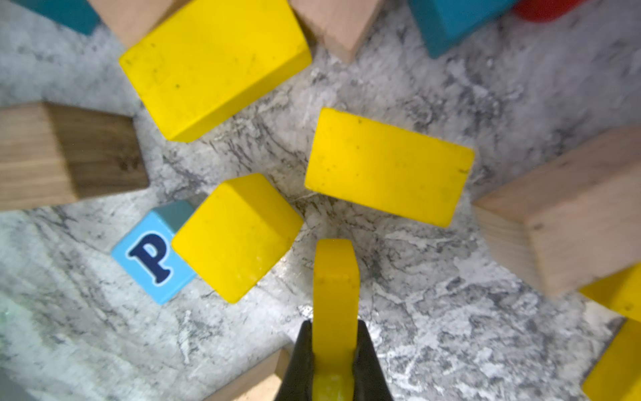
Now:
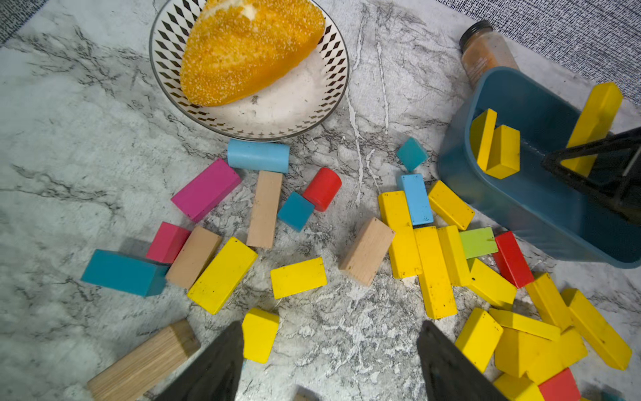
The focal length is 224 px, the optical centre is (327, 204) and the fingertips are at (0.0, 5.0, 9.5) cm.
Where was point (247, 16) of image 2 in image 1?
out of view
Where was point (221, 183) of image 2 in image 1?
out of view
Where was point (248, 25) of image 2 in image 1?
out of view
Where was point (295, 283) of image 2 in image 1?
[369, 177]
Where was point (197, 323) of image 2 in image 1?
[150, 142]
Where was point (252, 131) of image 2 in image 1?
out of view
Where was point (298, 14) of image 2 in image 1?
out of view
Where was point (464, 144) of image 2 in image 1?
out of view
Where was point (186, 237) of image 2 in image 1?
out of view
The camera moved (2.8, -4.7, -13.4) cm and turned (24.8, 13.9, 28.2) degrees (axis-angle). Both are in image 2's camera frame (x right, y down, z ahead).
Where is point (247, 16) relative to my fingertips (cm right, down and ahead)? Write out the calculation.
Same point in image 1: out of view, so can't triangulate
Estimated depth ≈ 20.3 cm
Right of the camera ≈ -7.3 cm
Down from the camera ≈ -16.0 cm
Offset = (right, down, depth) - fingertips = (-7.3, -16.0, 20.3) - (0.0, 5.0, 9.5) = (-7.3, -21.0, 10.8) cm
Would closing now pinch that exact spot? no
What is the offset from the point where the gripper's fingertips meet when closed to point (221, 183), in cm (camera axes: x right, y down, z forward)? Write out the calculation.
Same point in image 1: out of view, so can't triangulate
Estimated depth ≈ 22.2 cm
Right of the camera ≈ -10.5 cm
Down from the camera ≈ -1.9 cm
Offset = (right, down, depth) - fingertips = (-10.5, -1.9, 22.2) - (0.0, 5.0, 9.5) = (-10.5, -6.9, 12.7) cm
Would closing now pinch that exact spot? no
